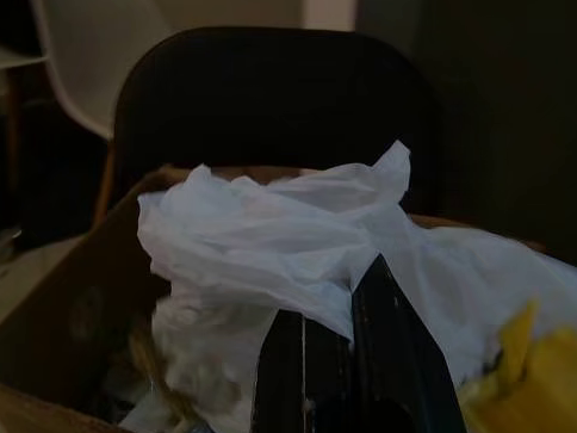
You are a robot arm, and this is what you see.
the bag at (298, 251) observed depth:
9.2 centimetres
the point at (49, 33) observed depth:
92.1 centimetres
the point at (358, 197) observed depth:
10.9 centimetres
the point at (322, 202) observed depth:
11.0 centimetres
